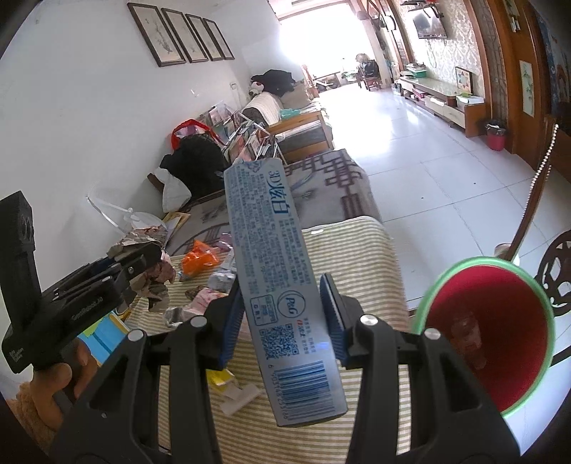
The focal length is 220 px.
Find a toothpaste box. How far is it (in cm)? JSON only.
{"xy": [284, 309], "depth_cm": 9.7}
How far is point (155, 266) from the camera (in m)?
0.17
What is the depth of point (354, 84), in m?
4.49
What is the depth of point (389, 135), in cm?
221.1
